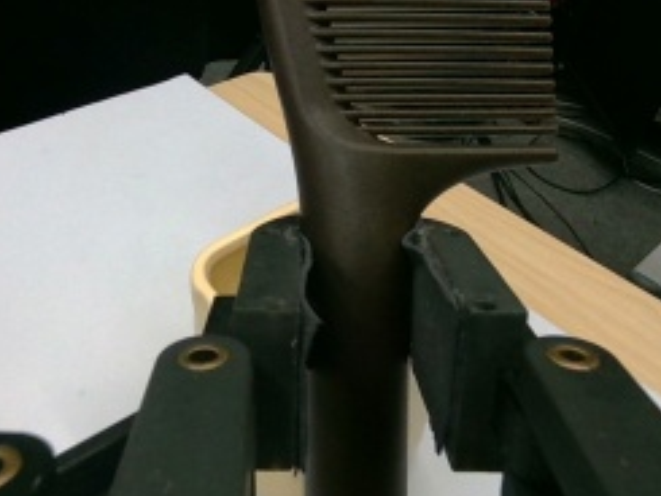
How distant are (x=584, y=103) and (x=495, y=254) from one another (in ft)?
5.312

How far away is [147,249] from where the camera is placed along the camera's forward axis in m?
0.366

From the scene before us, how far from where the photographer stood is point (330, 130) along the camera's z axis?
0.307 feet

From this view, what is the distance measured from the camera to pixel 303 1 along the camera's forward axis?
3.66 inches

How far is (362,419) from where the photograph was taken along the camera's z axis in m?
0.098

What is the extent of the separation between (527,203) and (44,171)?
1371mm

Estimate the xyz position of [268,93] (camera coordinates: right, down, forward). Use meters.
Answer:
(-0.060, -0.149, 0.556)

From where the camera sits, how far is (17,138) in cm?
43.9

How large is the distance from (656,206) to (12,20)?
1.576m

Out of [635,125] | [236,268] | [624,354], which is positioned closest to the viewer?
[236,268]

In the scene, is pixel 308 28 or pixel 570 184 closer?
pixel 308 28

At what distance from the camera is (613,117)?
1640 mm

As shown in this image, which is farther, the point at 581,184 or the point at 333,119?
the point at 581,184

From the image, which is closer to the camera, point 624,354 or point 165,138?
point 624,354

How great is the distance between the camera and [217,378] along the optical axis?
0.066 meters

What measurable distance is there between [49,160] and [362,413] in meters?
0.400

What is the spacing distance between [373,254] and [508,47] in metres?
0.041

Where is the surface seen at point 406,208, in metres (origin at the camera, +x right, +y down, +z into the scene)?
(0.012, -0.006, 0.095)

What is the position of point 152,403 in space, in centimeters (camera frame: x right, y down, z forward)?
(-1.9, 1.6, 6.2)

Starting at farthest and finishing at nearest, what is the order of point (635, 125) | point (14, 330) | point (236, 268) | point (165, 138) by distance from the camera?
point (635, 125) → point (165, 138) → point (14, 330) → point (236, 268)

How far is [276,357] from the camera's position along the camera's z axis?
2.95 inches

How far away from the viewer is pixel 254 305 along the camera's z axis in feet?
0.248

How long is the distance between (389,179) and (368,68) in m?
0.019
